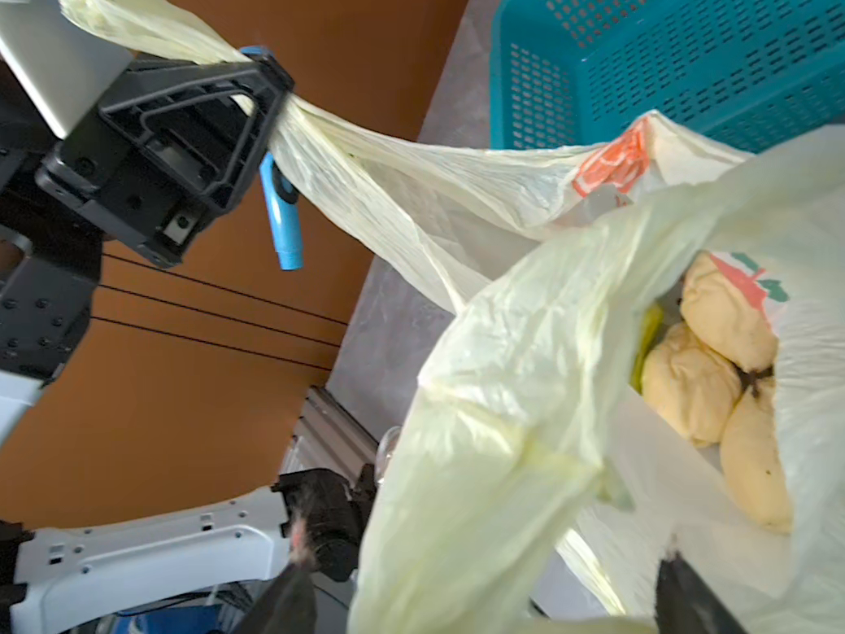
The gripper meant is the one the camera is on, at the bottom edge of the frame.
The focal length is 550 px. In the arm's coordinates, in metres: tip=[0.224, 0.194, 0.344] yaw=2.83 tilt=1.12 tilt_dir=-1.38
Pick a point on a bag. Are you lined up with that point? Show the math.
Bag: pixel (465, 225)
Spot straight below the gripper: (533, 590)
Gap right in the image: about -0.085 m
Gap up in the image: about 0.134 m
Image right, in the arm's axes = (cos(yaw), sin(yaw)) = (cos(2.83), sin(2.83)) = (-0.952, 0.307)
Image up, in the arm's axes = (-sin(yaw), cos(yaw)) = (-0.307, -0.952)
Move = gap right * image right + gap up * image up = -0.085 * (-0.952, 0.307) + 0.134 * (-0.307, -0.952) = (0.040, -0.154) m
New position = tip + move = (0.224, 0.194) + (0.040, -0.154) = (0.264, 0.040) m
Length of the move = sqrt(0.040^2 + (-0.154)^2) = 0.159 m
Lined up (within 0.02 m)? 0.159 >= 0.02, so no
